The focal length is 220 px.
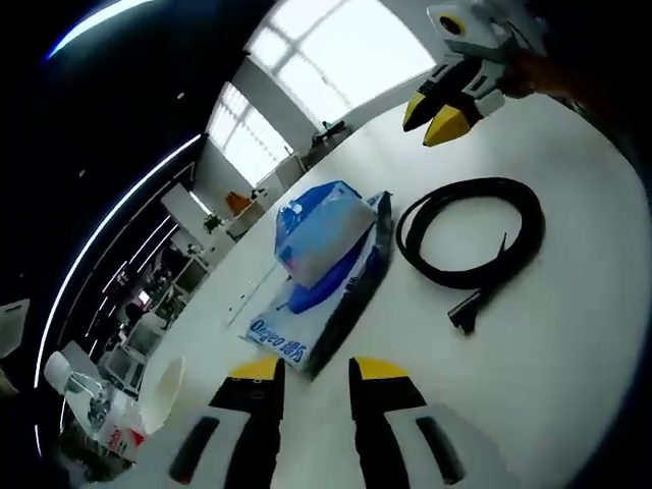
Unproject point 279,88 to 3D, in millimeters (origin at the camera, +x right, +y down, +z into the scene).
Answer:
(-566, -2324, 2212)

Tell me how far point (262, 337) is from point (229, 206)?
372.4cm

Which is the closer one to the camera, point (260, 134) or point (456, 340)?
point (456, 340)

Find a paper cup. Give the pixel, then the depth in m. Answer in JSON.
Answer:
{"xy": [164, 392], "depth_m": 0.118}

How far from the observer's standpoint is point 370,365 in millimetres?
94

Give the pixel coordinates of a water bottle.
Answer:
[93,408]

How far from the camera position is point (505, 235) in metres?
0.11

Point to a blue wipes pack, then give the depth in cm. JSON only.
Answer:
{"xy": [324, 238], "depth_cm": 19.8}

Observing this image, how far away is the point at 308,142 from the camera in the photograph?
2814 millimetres

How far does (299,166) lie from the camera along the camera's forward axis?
8.276 ft

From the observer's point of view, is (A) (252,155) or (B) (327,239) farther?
(A) (252,155)

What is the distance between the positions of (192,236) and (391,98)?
17.766 ft

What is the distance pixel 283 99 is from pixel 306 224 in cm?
309.7

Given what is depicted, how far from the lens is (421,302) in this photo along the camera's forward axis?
0.14m

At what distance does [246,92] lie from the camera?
2489 millimetres

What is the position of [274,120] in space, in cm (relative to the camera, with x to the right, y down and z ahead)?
(-71.6, -212.2, 276.3)

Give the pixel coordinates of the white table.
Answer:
[571, 346]

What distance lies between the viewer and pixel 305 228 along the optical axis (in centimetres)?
19.7

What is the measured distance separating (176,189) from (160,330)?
14.549 ft

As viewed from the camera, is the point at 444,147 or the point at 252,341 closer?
the point at 252,341

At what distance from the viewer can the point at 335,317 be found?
16.4cm

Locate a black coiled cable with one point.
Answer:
(470, 192)

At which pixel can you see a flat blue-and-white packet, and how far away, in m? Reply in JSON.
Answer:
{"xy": [295, 331], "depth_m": 0.188}
